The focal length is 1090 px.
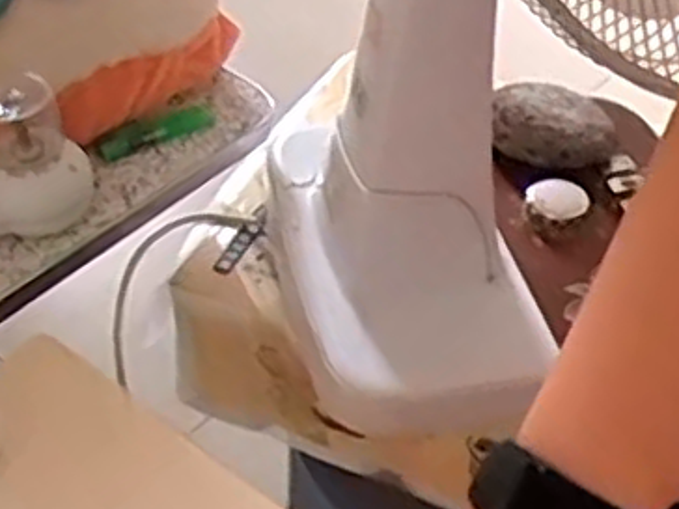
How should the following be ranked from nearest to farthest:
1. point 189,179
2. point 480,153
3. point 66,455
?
point 66,455 < point 480,153 < point 189,179

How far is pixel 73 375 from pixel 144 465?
0.194 ft

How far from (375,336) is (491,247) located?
0.270ft

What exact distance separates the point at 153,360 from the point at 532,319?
0.286 metres

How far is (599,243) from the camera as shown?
704 millimetres

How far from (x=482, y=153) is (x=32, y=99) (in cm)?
24.2

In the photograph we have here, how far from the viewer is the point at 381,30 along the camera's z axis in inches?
22.46

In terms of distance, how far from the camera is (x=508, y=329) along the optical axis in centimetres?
62.3

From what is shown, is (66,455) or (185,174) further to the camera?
(185,174)

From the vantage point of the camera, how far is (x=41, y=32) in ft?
2.029

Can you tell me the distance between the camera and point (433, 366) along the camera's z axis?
0.620 metres

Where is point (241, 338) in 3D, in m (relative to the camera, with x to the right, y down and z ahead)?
(-0.064, 0.054, 0.706)

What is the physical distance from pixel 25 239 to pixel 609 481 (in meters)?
0.391

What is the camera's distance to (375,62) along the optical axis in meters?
0.576

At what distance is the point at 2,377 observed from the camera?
537 millimetres

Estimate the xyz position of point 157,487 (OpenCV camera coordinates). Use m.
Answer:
(-0.090, 0.115, 0.535)

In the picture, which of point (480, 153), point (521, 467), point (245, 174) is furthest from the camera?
point (245, 174)

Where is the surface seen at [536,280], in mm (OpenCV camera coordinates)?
(125, 17, 700)

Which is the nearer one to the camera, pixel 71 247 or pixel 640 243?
pixel 640 243

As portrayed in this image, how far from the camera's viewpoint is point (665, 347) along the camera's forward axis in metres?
0.304

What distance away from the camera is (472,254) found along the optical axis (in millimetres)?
616

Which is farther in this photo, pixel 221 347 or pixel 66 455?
pixel 221 347

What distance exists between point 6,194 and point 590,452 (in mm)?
393
